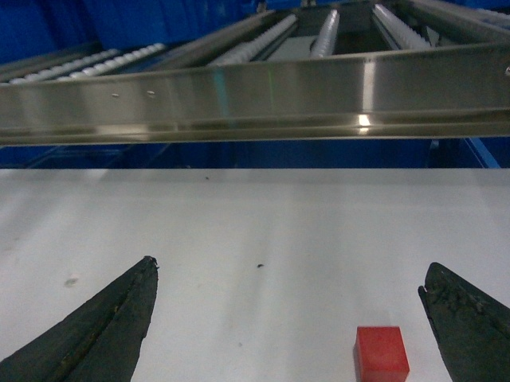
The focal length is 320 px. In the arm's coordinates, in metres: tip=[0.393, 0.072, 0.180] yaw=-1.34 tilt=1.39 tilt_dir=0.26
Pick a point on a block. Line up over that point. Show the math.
Block: pixel (381, 352)
Where the gripper would land: below the picture
Offset right in the picture ≈ 0.055 m
Offset up in the picture ≈ 0.047 m
Picture right, in the arm's axes = (cos(yaw), sin(yaw)) = (cos(-1.34), sin(-1.34)) = (0.229, -0.973)
Picture up, in the arm's axes = (-sin(yaw), cos(yaw)) = (0.973, 0.229)
Move = offset right × picture right + offset up × picture up = 0.055 × (0.229, -0.973) + 0.047 × (0.973, 0.229) = (0.058, -0.043) m
Target = tip + move = (0.393, 0.072) + (0.058, -0.043) = (0.451, 0.029) m
Distance to move = √(0.058² + (-0.043)²) = 0.072 m
Lined up to begin with (within 0.02 m)? 0.072 ≥ 0.02, so no
